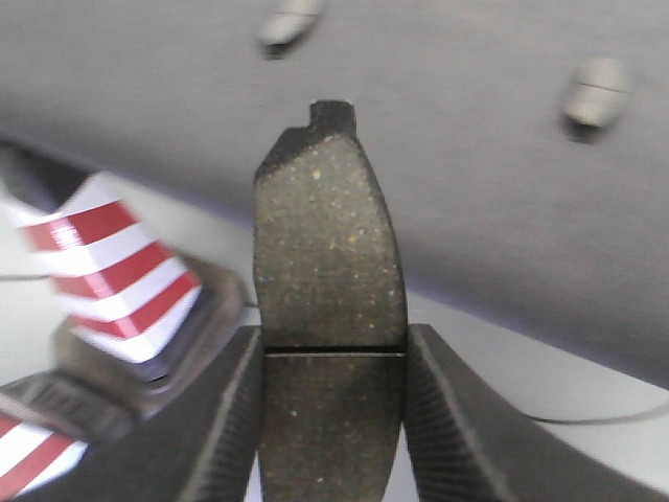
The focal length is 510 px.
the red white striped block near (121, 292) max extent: 30.3 cm
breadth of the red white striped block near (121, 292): 18.1 cm
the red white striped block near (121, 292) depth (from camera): 83.7 cm
